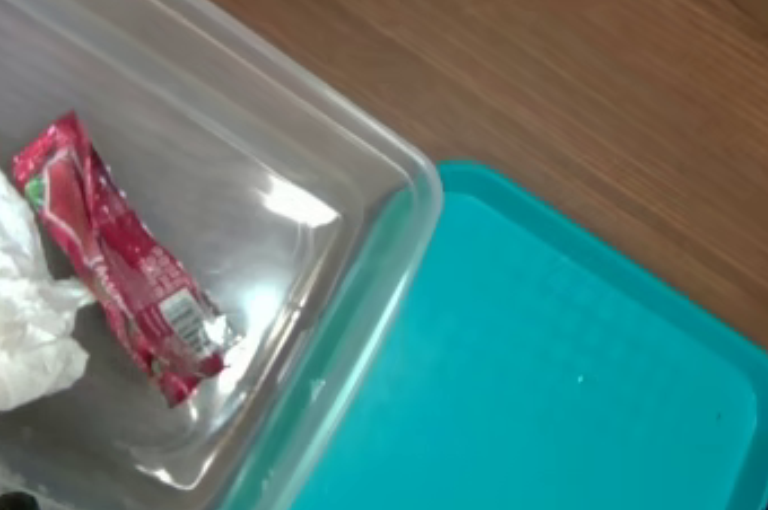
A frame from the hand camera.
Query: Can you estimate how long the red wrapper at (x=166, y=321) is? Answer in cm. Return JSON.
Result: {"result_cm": 13}
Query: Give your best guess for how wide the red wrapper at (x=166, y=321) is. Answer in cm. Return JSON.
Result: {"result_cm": 3}
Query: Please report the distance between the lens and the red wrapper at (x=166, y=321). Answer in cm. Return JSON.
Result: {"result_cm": 32}
